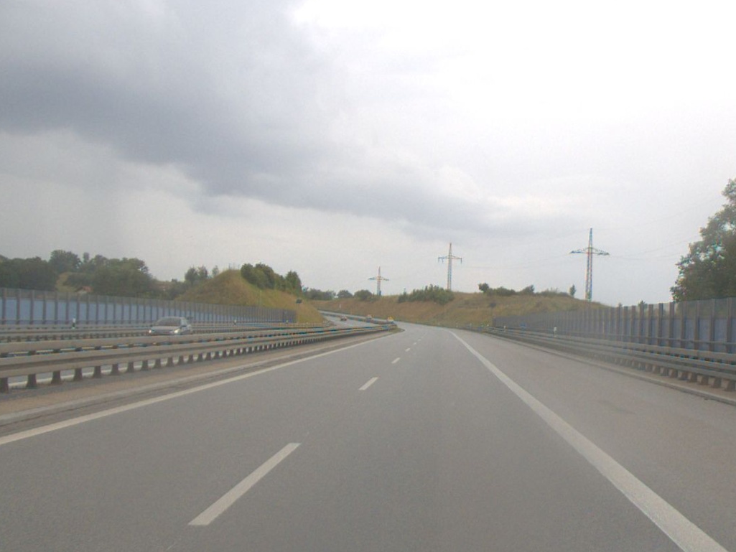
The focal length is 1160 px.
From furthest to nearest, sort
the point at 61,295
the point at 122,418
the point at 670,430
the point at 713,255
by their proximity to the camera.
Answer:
the point at 61,295, the point at 713,255, the point at 122,418, the point at 670,430

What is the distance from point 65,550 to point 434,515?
2.87 meters

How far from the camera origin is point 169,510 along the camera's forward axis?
9313 mm

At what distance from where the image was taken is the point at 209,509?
373 inches

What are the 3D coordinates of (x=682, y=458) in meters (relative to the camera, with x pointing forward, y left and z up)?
(13.22, -3.66, -2.02)

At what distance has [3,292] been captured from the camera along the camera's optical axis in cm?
6066

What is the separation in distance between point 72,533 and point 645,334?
38.7 meters

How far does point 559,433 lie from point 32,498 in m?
8.19

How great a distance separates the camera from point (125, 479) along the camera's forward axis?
11.3 metres

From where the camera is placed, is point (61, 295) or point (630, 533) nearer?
point (630, 533)

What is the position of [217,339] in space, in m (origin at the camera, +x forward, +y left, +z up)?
(38.54, 4.88, -2.01)

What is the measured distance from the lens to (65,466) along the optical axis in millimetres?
12295

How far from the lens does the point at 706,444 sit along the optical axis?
1463cm

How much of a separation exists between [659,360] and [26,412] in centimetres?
2084

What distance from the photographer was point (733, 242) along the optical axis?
138ft

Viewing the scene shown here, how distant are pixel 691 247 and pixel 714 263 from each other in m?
1.21

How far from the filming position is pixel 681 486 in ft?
35.6

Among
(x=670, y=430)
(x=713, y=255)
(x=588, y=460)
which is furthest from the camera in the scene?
(x=713, y=255)

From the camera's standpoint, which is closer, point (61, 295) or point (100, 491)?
point (100, 491)

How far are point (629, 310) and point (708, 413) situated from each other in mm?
29529

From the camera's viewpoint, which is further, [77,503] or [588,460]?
[588,460]

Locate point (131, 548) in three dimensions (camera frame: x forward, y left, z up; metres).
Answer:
(7.88, 1.58, -1.74)

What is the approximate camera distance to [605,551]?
298 inches
